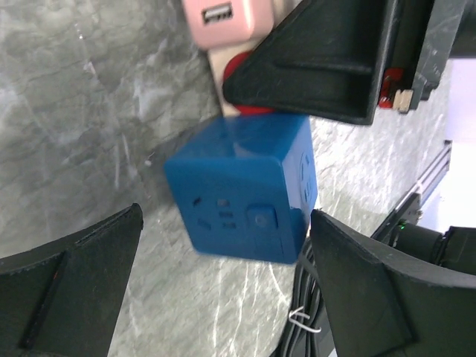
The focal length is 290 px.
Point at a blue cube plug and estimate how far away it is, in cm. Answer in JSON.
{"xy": [242, 180], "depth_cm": 12.3}
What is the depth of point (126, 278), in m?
0.131
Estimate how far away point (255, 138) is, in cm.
13.5
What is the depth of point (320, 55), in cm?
13.4
